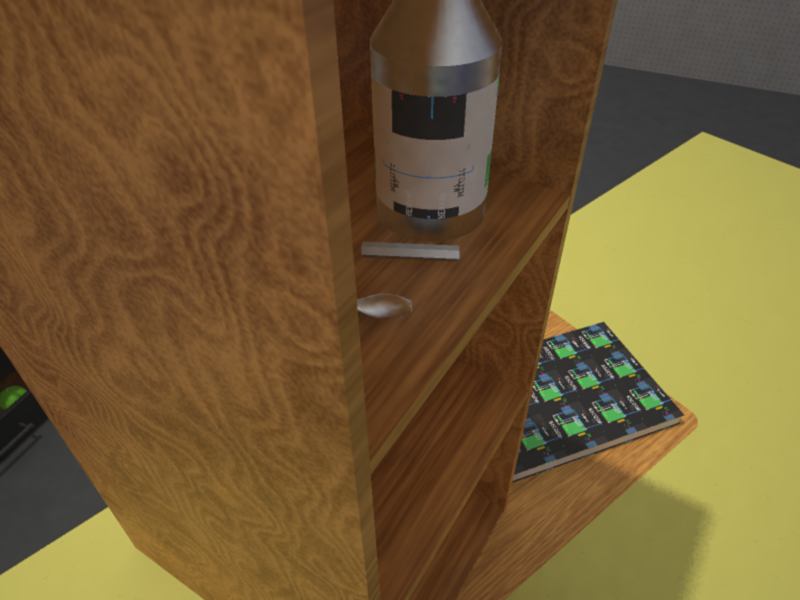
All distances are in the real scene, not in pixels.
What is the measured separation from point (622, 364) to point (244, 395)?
0.614m

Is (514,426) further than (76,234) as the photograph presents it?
Yes

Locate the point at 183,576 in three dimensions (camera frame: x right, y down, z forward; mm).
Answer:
(-196, 250, 554)

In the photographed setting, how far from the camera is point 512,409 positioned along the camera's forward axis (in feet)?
1.578

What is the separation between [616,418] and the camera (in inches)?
27.22

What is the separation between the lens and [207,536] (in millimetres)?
409

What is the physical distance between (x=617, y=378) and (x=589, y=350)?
0.051 m

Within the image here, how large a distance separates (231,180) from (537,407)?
60.2 cm

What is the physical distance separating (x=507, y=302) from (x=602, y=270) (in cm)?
51.1

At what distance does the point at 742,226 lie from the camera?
981 mm

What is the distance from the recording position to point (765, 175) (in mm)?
1091

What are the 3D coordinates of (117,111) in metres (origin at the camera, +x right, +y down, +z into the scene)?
(-0.077, -0.051, 0.167)

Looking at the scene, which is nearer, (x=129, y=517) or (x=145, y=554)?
(x=129, y=517)

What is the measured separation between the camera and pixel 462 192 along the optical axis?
1.036ft

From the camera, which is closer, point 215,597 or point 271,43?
point 271,43

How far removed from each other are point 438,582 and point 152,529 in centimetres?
25.8

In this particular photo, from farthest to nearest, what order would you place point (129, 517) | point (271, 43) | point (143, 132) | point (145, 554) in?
point (145, 554) > point (129, 517) > point (143, 132) > point (271, 43)

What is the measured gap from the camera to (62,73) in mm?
170

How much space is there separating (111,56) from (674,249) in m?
0.928

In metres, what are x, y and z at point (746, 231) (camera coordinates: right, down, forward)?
(0.549, -0.109, 0.972)

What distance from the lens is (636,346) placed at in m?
0.794

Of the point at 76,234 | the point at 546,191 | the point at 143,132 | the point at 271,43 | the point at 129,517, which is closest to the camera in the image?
the point at 271,43

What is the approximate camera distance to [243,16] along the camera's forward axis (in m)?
0.123
